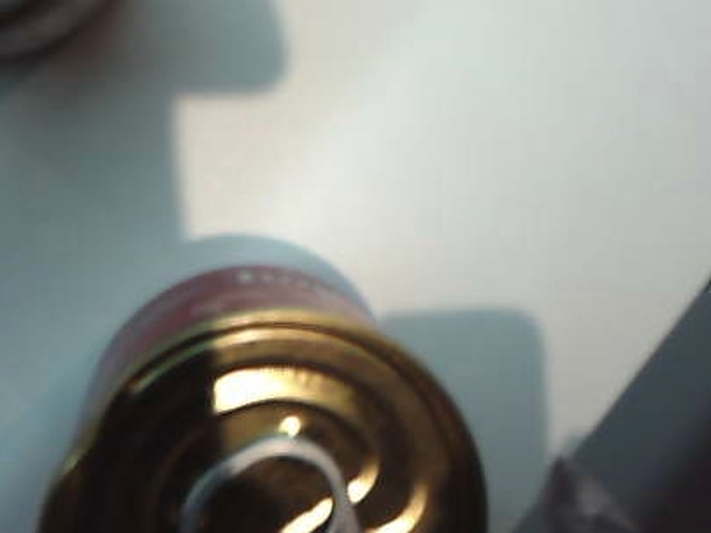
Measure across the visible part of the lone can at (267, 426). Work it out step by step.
Physical size ≈ 4.6 cm
Edge pixels: (83, 426), (464, 426)
Size in pixels = 464 - 83 = 381 px
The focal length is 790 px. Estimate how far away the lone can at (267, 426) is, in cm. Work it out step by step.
Distance from the camera = focal length × physical size / size in pixels = 790 × 4.6 / 381 = 9.5 cm
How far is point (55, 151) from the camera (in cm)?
12.4
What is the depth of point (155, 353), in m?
0.093
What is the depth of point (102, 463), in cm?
9.3
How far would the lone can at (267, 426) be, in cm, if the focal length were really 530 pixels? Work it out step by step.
Distance from the camera = focal length × physical size / size in pixels = 530 × 4.6 / 381 = 6.4 cm
